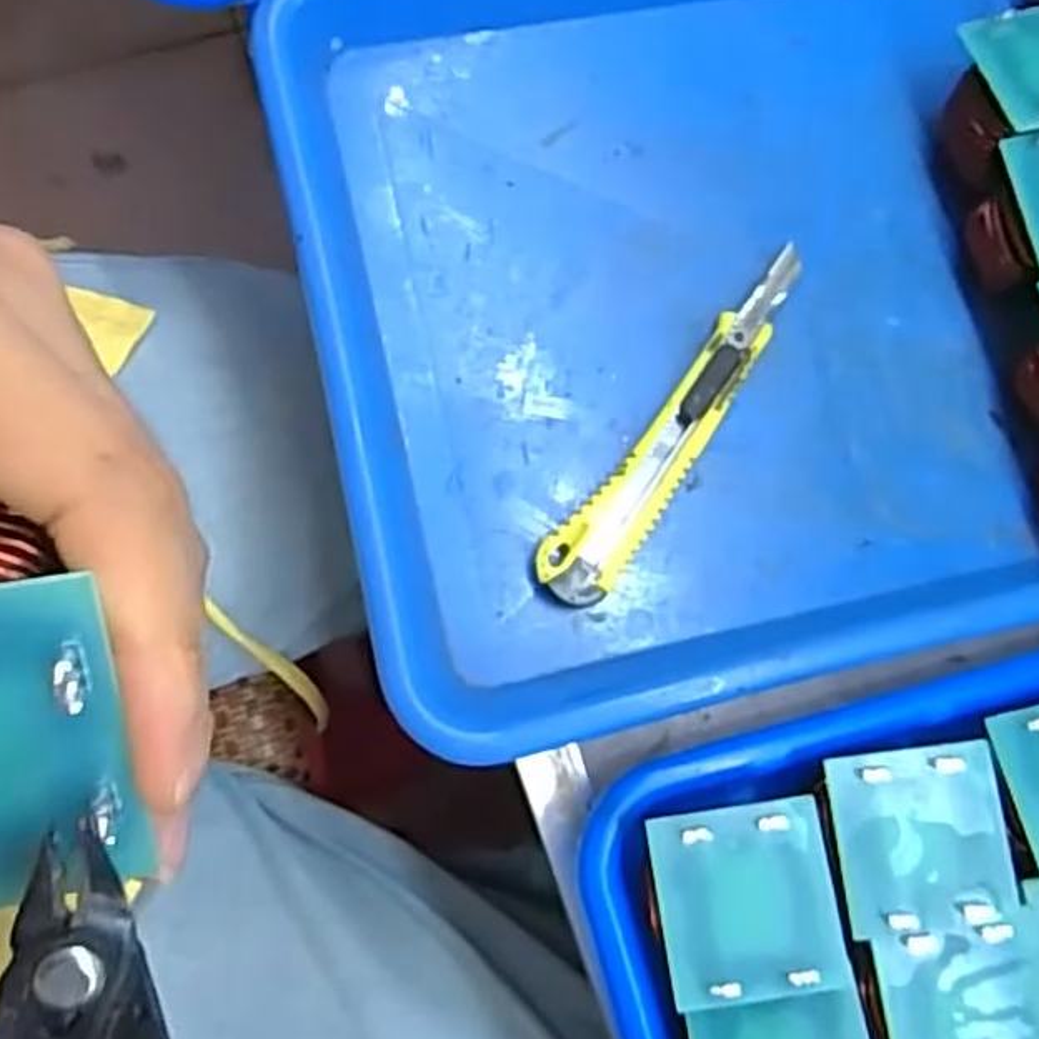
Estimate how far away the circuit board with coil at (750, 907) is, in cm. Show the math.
Opposite edges: (729, 807), (762, 1003)
Physical size across the line of sight ≈ 5.1 cm
Size in the image = sqrt((762 - 729)^2 + (1003 - 807)^2) = 199 px
Focal length ≈ 990 px
Distance = focal length * physical size / size in the image = 990 * 5.1 / 199 = 25.4 cm
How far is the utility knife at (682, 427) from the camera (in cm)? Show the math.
Opposite edges: (800, 263), (541, 591)
Physical size across the line of sight ≈ 13.4 cm
Size in the image = sqrt((800 - 541)^2 + (591 - 263)^2) = 418 px
Distance = focal length * physical size / size in the image = 990 * 13.4 / 418 = 31.7 cm
